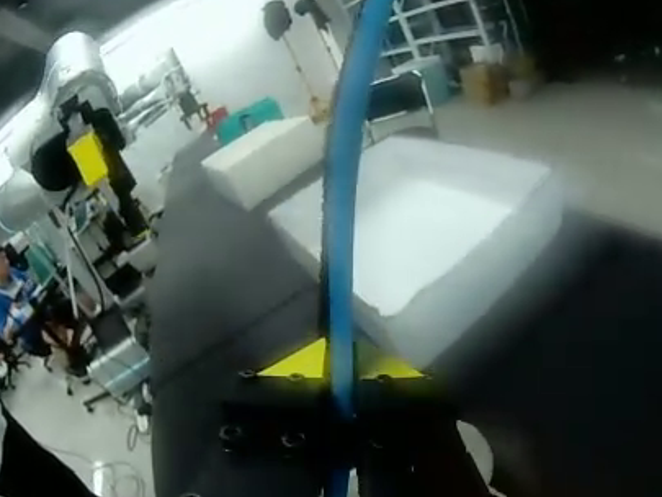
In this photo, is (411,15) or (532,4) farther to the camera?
(411,15)

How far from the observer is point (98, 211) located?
10.924 feet

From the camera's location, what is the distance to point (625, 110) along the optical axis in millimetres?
1718

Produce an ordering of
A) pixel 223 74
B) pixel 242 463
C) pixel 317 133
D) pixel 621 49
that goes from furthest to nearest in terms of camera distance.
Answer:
pixel 223 74 → pixel 621 49 → pixel 317 133 → pixel 242 463

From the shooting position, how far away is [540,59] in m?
2.572

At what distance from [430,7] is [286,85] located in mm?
2143

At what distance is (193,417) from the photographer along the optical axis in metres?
0.428

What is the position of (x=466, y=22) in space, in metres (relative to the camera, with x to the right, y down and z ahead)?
(1.471, -2.430, 2.948)

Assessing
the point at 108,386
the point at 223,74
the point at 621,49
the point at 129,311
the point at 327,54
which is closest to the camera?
the point at 108,386

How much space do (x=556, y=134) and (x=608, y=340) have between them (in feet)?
7.456

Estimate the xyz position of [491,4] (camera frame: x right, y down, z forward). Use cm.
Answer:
(142.7, -214.6, 226.0)

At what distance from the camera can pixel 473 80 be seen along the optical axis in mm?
2642

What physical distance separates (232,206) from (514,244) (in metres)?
0.891

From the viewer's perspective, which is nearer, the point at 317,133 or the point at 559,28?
the point at 317,133

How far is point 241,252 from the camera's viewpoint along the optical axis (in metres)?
0.773

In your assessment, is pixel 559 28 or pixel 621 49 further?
pixel 559 28

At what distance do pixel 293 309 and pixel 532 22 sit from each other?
11.583 feet

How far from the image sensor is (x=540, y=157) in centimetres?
182.8

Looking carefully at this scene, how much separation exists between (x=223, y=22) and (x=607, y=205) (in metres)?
4.445

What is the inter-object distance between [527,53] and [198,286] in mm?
3377

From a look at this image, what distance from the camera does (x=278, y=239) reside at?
74.5cm

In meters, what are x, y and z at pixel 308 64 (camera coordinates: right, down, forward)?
(-0.329, -2.451, 4.163)

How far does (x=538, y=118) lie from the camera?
86.63 inches
